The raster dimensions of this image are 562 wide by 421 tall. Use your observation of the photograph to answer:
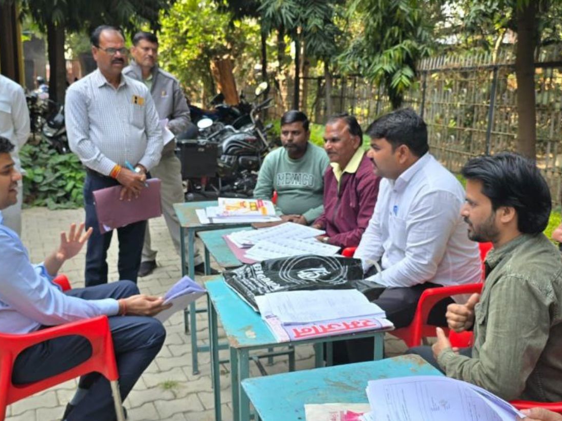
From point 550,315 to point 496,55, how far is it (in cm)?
545

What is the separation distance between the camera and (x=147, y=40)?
4522 mm

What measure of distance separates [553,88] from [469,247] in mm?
3513

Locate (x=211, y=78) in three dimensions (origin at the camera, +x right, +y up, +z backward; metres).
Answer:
(-2.16, 4.11, -17.75)

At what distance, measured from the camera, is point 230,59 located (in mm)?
16547

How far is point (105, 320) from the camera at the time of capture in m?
2.11

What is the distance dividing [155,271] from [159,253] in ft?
1.80

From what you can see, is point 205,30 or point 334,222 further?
point 205,30

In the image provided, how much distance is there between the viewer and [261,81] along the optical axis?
49.4 ft

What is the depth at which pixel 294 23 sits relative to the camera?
10259mm

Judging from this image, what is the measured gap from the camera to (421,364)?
168 centimetres

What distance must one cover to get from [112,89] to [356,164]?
1.65 meters

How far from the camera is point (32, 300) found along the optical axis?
6.70 ft

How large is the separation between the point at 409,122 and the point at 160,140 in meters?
1.92

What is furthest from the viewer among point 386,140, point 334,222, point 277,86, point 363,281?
point 277,86

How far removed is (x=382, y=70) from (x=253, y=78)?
10.9 m

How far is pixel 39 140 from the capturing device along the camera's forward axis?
9.26 m

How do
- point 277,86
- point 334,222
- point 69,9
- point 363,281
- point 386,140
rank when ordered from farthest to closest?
point 277,86
point 69,9
point 334,222
point 386,140
point 363,281

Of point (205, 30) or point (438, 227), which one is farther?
point (205, 30)

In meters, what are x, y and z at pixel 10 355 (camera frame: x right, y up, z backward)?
(-0.96, -0.52, -2.00)

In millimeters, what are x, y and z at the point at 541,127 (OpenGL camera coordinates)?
(2505, 803, -5556)

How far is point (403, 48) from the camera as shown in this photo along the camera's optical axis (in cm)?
713

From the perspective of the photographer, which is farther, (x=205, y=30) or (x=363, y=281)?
(x=205, y=30)
